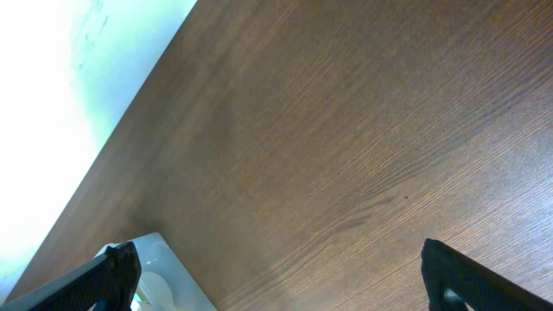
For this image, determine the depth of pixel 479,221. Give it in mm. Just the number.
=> 315
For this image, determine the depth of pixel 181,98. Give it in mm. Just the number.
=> 481
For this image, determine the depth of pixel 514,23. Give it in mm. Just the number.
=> 290
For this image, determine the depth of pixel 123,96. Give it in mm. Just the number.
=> 510
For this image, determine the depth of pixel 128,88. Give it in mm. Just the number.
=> 503
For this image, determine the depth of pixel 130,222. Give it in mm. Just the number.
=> 558
